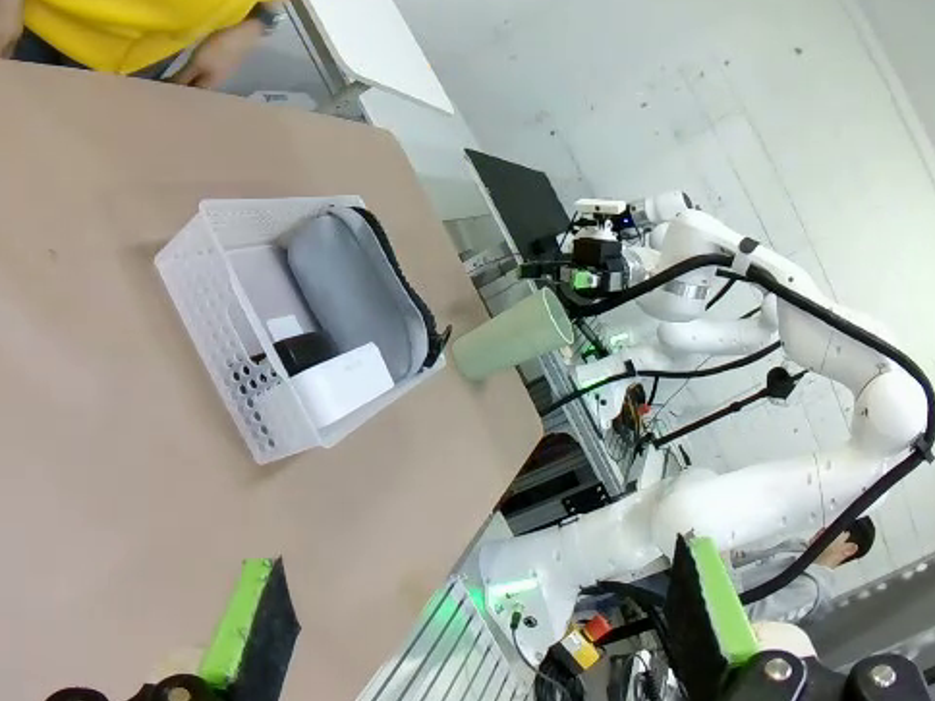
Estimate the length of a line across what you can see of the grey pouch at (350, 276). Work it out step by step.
Actual size ≈ 18.4 cm
Endpoints: (312, 219), (415, 371)
Size in the image = √((415 − 312)² + (371 − 219)²) = 184 px
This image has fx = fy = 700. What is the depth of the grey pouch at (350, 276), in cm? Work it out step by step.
Distance = focal length × actual size / size in the image = 700 × 18.4 / 184 = 70.0 cm
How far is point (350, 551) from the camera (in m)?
0.605
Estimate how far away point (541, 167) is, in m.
2.968
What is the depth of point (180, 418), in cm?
50.2
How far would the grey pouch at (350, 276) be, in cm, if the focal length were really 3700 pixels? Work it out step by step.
Distance = focal length × actual size / size in the image = 3700 × 18.4 / 184 = 370.0 cm
